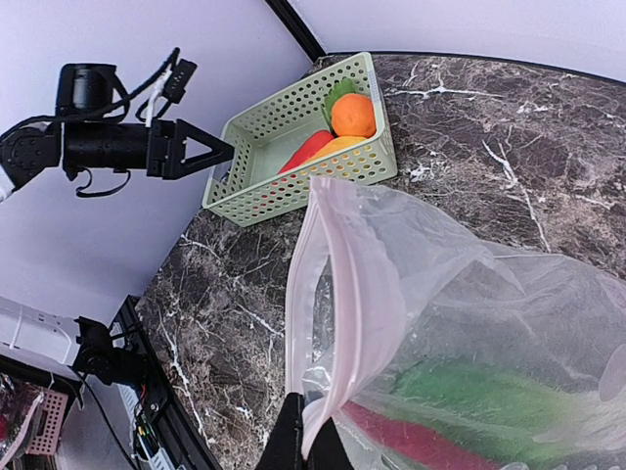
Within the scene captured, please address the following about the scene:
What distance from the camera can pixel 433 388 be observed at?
0.23 meters

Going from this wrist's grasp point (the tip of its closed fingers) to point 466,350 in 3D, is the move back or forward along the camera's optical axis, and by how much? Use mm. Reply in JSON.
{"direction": "forward", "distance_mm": 164}

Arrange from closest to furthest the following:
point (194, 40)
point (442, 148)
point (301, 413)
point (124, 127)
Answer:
point (301, 413), point (124, 127), point (442, 148), point (194, 40)

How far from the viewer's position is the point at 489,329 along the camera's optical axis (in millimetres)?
266

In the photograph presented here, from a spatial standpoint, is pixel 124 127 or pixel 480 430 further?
pixel 124 127

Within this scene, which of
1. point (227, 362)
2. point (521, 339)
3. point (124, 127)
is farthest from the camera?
point (227, 362)

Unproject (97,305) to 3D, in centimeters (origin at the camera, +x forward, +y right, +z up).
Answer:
(62.6, -45.0, -15.2)

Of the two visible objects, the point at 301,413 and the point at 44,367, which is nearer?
the point at 301,413

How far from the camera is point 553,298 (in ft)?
0.82

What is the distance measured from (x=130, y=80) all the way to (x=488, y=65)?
62.2 centimetres

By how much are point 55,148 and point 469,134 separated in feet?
1.62

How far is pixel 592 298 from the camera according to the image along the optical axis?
22.5 cm

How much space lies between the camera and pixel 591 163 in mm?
274

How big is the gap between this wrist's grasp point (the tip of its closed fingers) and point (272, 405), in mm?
311

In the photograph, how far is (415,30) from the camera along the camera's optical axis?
505mm

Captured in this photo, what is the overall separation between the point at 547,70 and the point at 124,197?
0.76m

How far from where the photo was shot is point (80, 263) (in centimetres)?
57.8

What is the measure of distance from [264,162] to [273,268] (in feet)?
0.76

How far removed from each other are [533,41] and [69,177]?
66.3 cm

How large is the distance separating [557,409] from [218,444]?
39.1 cm

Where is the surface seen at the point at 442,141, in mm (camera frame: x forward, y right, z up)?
(408, 184, 125)

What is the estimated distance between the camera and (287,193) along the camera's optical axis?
46.3 cm

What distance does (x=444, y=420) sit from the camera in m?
0.22

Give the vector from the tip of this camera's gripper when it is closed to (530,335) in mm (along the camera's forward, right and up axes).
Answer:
(153, 205, -38)

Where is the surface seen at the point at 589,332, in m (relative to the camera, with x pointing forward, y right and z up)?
(0.215, 0.254, -0.086)

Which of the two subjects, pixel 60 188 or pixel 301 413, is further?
pixel 60 188

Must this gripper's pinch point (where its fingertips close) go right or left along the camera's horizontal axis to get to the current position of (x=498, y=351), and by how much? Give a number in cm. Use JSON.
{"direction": "right", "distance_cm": 17.3}
